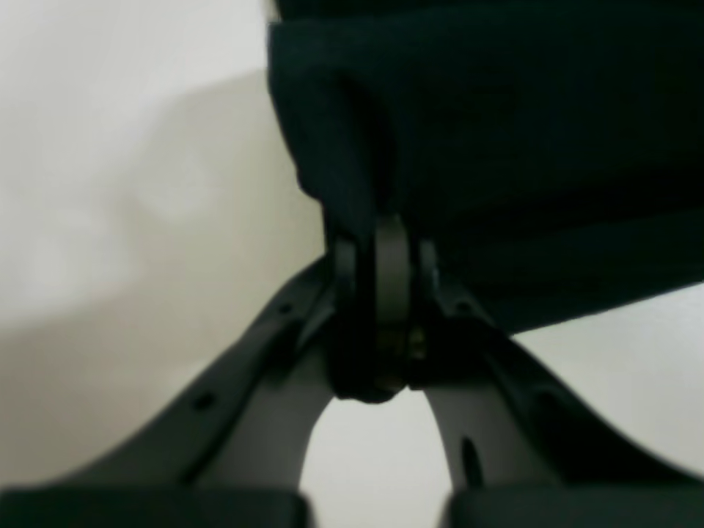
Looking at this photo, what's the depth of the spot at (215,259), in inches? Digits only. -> 7.5
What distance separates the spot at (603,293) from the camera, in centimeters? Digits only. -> 16.7
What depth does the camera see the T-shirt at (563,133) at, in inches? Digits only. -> 6.5
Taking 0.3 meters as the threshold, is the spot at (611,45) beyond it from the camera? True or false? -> False
